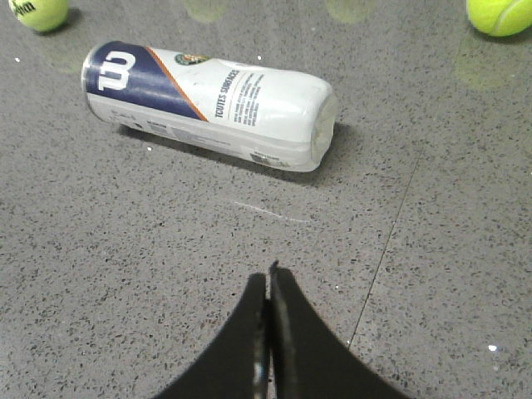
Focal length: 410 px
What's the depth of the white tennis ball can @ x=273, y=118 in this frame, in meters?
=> 0.285 m
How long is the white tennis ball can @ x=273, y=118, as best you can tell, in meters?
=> 0.214 m
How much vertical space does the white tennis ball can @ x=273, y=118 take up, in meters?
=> 0.075 m
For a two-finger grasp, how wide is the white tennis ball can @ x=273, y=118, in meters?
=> 0.068 m
